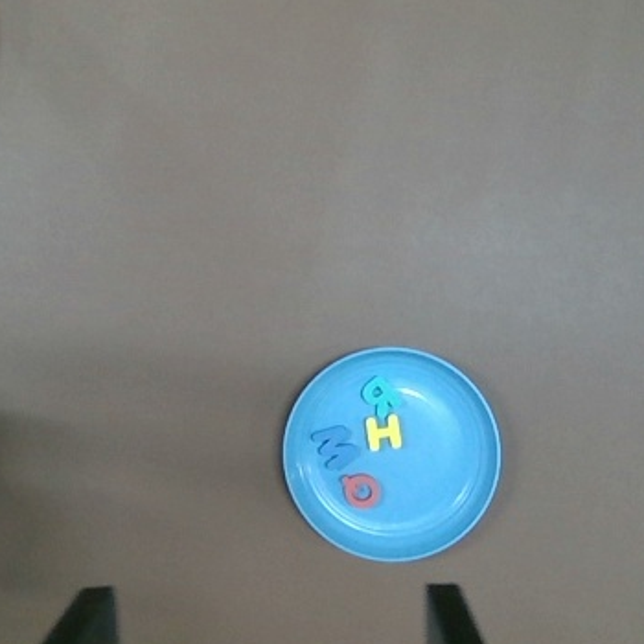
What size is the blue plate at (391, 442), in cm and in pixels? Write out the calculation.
Actual size ~ 19.6 cm
Edges: (284, 454), (499, 454)
Apparent size = 499 - 284 = 215 px
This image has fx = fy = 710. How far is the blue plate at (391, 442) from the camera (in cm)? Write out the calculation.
Depth = focal length * actual size / apparent size = 710 * 19.6 / 215 = 64.7 cm
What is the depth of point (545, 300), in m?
0.650
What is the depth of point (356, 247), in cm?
66.2
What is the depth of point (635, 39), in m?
0.628
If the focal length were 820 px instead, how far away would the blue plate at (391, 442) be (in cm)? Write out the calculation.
Depth = focal length * actual size / apparent size = 820 * 19.6 / 215 = 74.8 cm
